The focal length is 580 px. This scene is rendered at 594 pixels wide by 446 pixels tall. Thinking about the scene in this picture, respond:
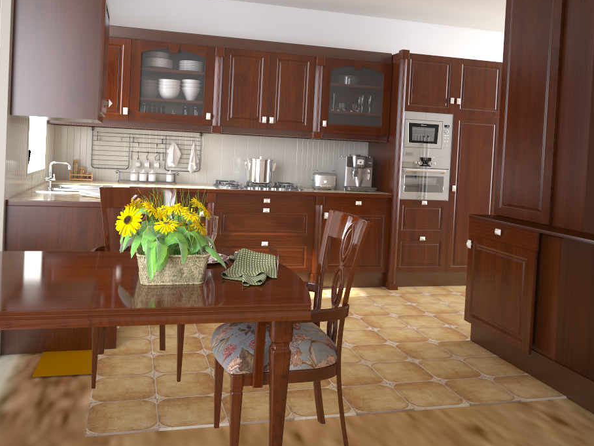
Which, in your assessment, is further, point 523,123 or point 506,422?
point 523,123

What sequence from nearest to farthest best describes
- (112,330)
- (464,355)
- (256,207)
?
(112,330), (464,355), (256,207)

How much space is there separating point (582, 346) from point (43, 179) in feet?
12.1

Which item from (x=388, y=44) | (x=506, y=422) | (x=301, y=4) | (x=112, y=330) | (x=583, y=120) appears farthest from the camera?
(x=388, y=44)

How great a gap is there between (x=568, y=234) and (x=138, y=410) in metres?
2.16

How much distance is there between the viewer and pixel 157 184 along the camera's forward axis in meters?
4.70

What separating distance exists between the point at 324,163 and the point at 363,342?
2.19m

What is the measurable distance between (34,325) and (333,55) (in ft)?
13.0

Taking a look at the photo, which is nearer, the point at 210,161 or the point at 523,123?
the point at 523,123

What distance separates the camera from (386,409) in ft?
8.85

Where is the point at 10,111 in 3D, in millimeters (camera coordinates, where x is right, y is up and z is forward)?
(-1502, 584, 2972)

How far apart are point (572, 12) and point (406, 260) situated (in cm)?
259

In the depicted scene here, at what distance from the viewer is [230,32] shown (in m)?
4.98

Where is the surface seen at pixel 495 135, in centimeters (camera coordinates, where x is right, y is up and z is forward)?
(179, 79, 519)

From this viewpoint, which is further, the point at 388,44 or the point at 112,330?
the point at 388,44

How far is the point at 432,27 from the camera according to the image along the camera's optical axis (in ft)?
18.0

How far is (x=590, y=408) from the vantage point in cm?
280

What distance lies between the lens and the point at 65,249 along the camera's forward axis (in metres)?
3.13

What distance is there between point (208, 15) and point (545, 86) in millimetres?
2958

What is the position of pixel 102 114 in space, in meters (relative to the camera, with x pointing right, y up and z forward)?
(-1.15, 0.64, 3.37)

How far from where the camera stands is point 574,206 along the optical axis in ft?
9.99

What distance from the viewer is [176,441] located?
234cm

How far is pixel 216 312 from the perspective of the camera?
143cm
